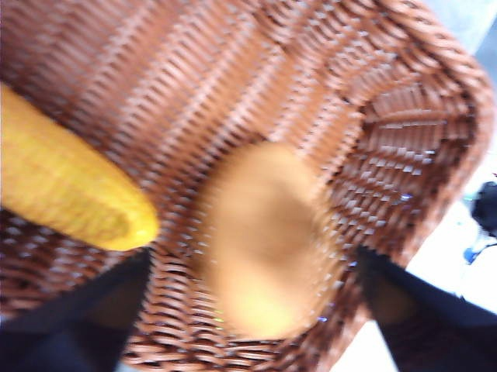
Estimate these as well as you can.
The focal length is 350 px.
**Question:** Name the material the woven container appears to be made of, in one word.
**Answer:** Wicker

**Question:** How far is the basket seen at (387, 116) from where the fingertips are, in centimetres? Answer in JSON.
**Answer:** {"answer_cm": 15.0}

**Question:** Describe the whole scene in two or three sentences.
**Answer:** A brown woven basket fills most of the view, with a yellow corn cob on the left and a tan, potato-like item near the middle. Two dark, blurry gripper fingers reach in at the bottom corners. Beyond the basket on the right is a bright, pale surface with a dark object at the edge.

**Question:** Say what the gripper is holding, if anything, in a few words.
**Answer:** Nothing that can be seen

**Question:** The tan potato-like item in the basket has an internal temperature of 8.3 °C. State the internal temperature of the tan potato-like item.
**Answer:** Its internal temperature is 8.3 °C.

